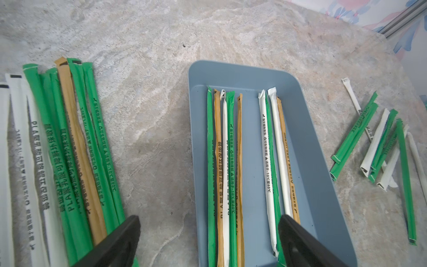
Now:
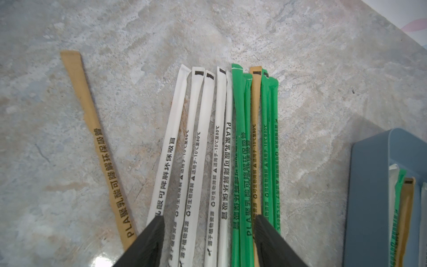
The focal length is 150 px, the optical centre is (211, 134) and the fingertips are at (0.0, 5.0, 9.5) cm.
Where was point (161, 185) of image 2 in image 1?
out of view
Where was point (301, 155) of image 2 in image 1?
[135, 118]
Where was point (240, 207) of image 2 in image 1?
[65, 190]
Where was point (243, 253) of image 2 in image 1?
[78, 229]
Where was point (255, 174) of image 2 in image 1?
[76, 155]
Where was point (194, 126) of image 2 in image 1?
out of view
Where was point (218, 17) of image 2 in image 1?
[3, 26]
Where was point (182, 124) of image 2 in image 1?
out of view
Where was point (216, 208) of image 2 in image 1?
[34, 204]
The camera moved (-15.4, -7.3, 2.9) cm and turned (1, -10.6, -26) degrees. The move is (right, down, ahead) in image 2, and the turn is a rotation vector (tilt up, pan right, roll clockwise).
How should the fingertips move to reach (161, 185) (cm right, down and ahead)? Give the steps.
Match in image 1: out of view, so can't triangulate
Depth ≈ 13.8 cm
Right of the camera ≈ -4.6 cm
Down from the camera ≈ 4.4 cm
From the fingertips = (right, down, depth) - fingertips = (-4.6, 4.4, 13.8) - (0.0, 5.0, 9.5) = (-4.6, -0.6, 4.3) cm
Between the fingers? no
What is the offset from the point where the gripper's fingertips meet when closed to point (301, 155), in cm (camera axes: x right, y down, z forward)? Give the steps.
Match in image 1: (135, 118)
Lens distortion: small
Without the rotation = (135, 118) rotated by (-1, 10.6, 26) degrees = (179, 98)
Shift in x = 179 - 301 = -122 px
Pixels from centre = 179 - 211 = -32 px
Depth = (focal length · move right - pixels from centre · move ahead) / shift = (150 · (-15.4) - (-32) · 2.9) / (-122) = (-2310 - (-92.8)) / (-122) = -2217.2 / (-122) = 18.2 cm
Right of the camera ≈ 10.9 cm
Down from the camera ≈ 2.3 cm
From the fingertips = (right, down, depth) - fingertips = (10.9, 2.3, 18.2) - (0.0, 5.0, 9.5) = (10.9, -2.7, 8.7) cm
Between the fingers? no
